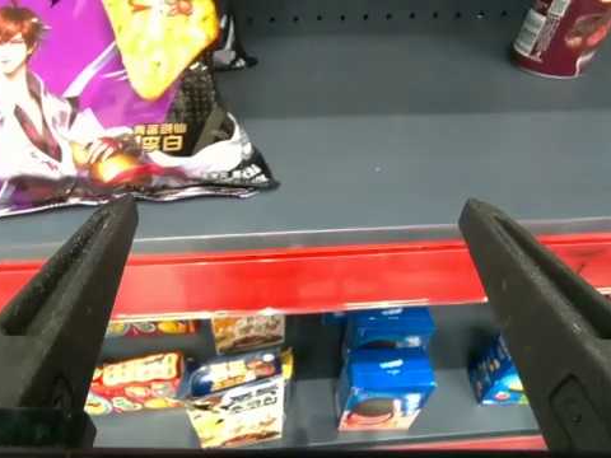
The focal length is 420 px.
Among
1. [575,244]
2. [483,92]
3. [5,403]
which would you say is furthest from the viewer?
[483,92]

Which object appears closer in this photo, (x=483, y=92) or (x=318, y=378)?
(x=483, y=92)

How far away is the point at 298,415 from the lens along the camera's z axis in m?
0.556

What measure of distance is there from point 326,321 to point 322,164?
0.404 m

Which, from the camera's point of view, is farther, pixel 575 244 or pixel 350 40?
pixel 350 40

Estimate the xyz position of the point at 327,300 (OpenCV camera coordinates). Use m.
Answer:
(0.013, 0.043, 0.253)

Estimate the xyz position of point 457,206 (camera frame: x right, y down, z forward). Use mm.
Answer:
(93, -13, 269)

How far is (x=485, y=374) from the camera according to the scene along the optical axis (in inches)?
22.38

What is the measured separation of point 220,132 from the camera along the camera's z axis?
0.226m

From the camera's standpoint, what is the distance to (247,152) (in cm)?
24.2

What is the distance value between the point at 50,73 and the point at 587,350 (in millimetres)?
239

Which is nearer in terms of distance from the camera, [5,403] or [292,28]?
[5,403]

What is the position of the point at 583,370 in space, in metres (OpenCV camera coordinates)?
(0.050, 0.026, 0.080)

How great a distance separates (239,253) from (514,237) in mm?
157

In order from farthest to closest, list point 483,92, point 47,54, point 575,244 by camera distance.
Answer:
point 483,92 > point 575,244 > point 47,54

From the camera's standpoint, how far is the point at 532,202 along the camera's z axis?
27.8 centimetres

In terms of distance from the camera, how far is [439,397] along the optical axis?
0.580 metres

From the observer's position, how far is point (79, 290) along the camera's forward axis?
0.081m

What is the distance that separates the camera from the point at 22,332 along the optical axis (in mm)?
73

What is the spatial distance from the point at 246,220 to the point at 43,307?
0.169 metres

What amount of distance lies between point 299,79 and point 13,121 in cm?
22.8

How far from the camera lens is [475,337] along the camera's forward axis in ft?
2.071

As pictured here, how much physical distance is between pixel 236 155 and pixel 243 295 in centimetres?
8.1
